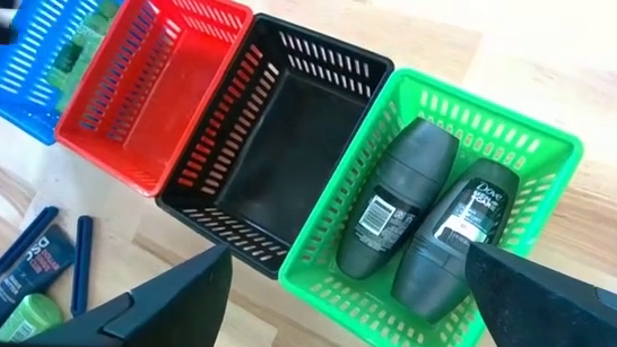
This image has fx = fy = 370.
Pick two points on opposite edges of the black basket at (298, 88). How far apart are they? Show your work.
Real span ~ 15.4 cm
Edges: (213, 239), (327, 37)
Apparent span = sqrt((327 - 213)**2 + (239 - 37)**2) = 232 px
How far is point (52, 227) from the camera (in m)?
0.344
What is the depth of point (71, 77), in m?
0.329
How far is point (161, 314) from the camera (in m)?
0.067
